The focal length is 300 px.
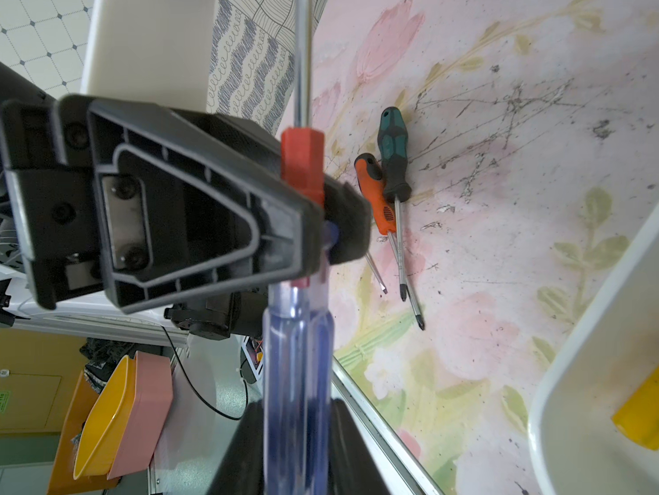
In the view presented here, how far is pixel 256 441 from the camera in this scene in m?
0.073

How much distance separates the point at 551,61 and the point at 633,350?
0.211 m

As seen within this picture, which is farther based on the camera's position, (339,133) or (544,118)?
(339,133)

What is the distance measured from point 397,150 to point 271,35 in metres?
0.469

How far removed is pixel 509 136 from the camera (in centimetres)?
27.4

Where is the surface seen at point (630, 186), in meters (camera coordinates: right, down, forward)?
(0.188, -0.036, 0.212)

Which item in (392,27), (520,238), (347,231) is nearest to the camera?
(347,231)

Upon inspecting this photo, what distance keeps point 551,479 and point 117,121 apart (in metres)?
0.222

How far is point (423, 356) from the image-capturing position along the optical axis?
277mm

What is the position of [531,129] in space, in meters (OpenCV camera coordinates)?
(0.161, -0.090, 0.264)

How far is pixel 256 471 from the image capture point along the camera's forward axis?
0.067m

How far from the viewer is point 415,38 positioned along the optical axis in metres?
0.391

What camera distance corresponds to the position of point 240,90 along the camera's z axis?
61.0 centimetres

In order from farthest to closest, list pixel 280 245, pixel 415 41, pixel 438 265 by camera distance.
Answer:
pixel 415 41 > pixel 438 265 > pixel 280 245

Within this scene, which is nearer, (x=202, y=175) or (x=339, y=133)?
(x=202, y=175)

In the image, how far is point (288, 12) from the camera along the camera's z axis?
0.618m

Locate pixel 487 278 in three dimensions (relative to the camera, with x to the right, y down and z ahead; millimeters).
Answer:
(125, 23, 257)

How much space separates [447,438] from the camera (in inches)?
9.72

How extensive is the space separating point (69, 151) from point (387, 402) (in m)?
0.297

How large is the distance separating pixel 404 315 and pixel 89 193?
0.271 metres

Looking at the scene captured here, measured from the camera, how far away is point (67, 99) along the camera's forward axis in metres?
0.081

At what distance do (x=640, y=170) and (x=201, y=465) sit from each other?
657 mm
